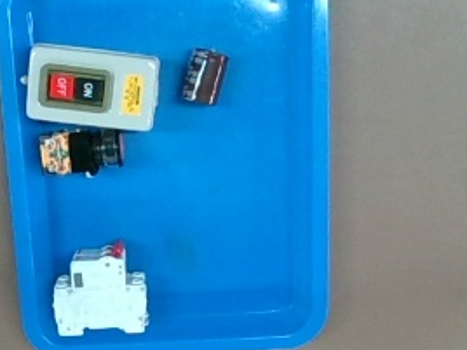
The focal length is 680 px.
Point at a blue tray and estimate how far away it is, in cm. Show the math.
Position in the image: (216, 197)
Edge pixels: (7, 164), (327, 146)
Size in the image = sqrt((327 - 7)^2 + (164 - 146)^2) = 321 px
Physical size: about 26.1 cm
Depth = focal length * physical size / size in the image = 680 * 26.1 / 321 = 55.3 cm
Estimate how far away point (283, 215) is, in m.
0.594
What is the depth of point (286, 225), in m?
0.596
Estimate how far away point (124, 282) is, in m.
0.568
